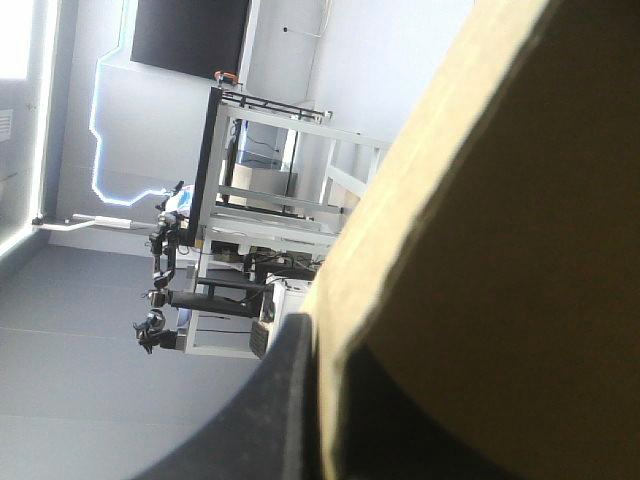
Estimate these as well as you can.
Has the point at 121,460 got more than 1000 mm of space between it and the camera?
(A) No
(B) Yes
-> (B)
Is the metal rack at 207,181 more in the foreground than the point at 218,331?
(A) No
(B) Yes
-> (B)
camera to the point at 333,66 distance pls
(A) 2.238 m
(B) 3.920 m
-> (B)
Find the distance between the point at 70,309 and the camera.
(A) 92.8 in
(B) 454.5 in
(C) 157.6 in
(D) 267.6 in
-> (C)
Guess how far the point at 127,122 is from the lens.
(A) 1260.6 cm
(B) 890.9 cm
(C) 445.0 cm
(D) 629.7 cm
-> (C)
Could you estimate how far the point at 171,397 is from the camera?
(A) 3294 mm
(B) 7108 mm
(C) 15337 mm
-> (A)
